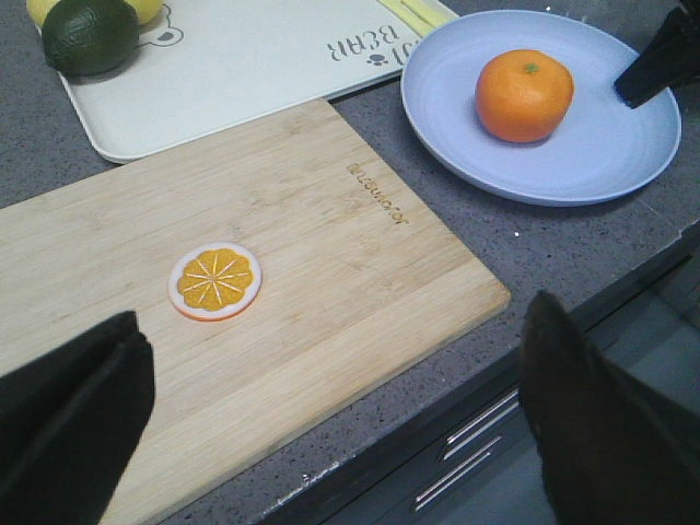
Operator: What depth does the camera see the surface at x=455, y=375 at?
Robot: Approx. 32.2 cm
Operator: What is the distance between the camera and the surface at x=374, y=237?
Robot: Approx. 36.9 cm
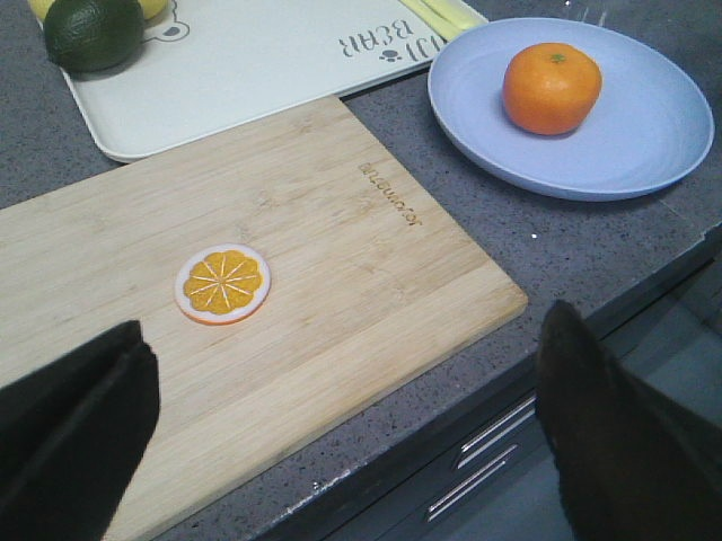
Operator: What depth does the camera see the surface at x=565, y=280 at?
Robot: Approx. 37.1 cm
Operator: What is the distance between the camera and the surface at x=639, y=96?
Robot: Approx. 49.0 cm
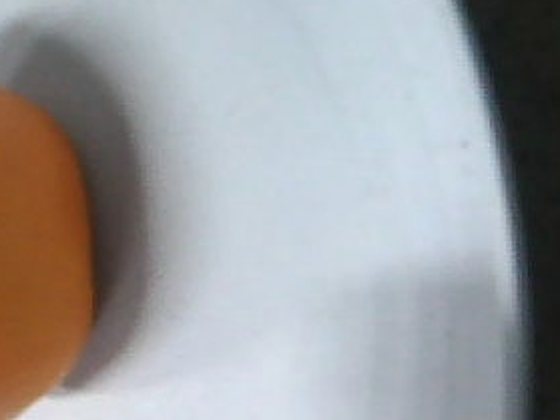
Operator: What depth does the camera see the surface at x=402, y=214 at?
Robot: Approx. 15.3 cm
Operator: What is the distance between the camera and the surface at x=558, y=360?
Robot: Approx. 14.8 cm
